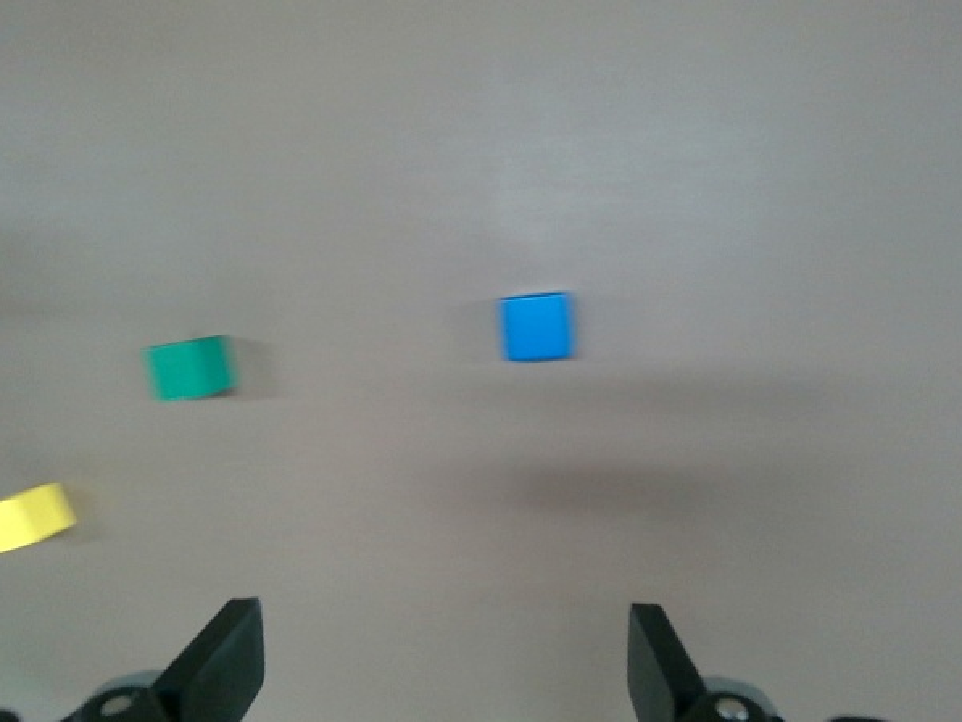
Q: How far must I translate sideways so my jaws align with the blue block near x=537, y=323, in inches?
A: right by 1.9
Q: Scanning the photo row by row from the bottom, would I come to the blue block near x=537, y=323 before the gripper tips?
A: no
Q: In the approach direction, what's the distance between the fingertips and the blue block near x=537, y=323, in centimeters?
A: 32.8
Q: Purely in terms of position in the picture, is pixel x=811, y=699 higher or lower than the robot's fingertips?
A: lower
